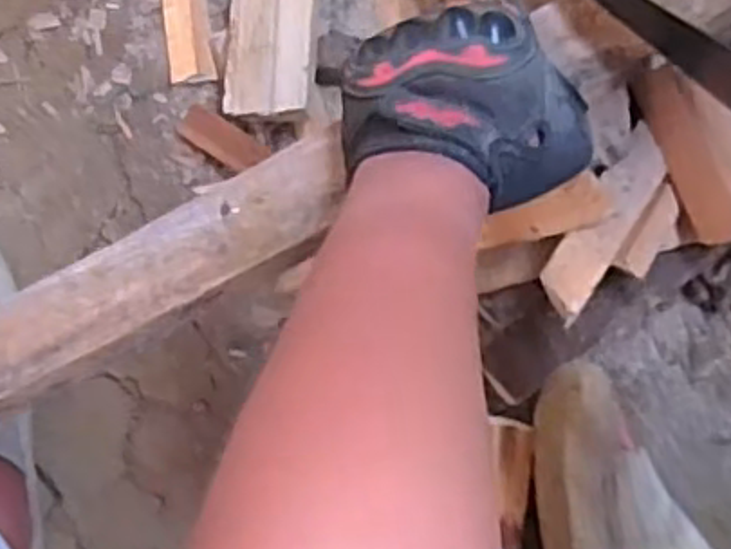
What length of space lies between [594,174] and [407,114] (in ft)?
0.93

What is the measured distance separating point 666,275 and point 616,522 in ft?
0.59

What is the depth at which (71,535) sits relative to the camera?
691mm

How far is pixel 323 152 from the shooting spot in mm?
521

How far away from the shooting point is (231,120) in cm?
71.2

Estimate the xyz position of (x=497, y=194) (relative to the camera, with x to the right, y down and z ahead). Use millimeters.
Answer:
(54, -35, 442)

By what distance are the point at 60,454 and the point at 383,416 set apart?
0.43 metres

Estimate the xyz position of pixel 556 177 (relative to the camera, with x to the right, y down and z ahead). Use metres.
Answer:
(0.084, -0.045, 0.475)

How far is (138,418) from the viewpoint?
27.92 inches

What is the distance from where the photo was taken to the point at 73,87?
2.328 ft

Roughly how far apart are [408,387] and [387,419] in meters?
0.02

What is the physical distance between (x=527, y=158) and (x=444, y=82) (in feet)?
0.16

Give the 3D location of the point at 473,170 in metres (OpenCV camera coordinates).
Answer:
(0.043, -0.044, 0.432)

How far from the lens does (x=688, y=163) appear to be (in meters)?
0.69

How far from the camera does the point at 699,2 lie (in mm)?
503

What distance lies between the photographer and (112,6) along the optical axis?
71.8cm

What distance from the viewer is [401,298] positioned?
35.1 centimetres
